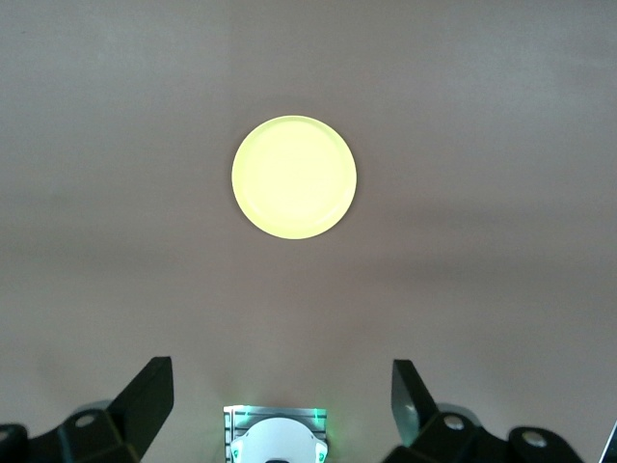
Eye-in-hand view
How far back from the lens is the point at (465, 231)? about 598 mm
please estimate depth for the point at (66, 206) about 579 mm
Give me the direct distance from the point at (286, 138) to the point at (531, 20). about 374 mm
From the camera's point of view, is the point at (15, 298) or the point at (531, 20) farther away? the point at (15, 298)
